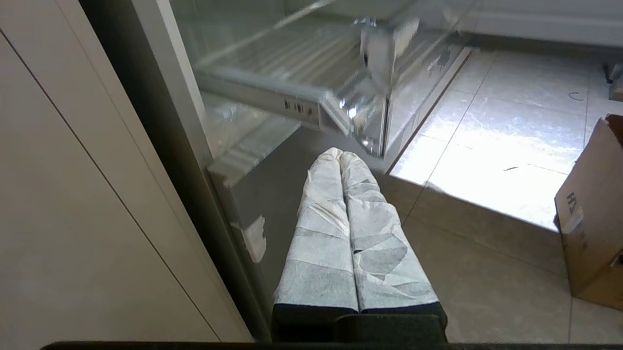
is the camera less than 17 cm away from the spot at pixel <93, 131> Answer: no
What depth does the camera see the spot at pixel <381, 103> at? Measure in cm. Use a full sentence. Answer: The spot at pixel <381, 103> is at a depth of 31.8 cm.
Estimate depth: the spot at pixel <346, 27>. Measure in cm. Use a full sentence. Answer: The spot at pixel <346, 27> sits 50.7 cm from the camera.
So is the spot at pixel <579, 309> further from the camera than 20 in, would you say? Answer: yes
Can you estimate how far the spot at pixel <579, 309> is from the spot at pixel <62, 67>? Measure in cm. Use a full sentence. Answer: As the crow flies, the spot at pixel <62, 67> to the spot at pixel <579, 309> is 139.6 cm.
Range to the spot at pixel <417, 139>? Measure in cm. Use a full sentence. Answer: Relative to the camera, the spot at pixel <417, 139> sits at a depth of 162.0 cm.
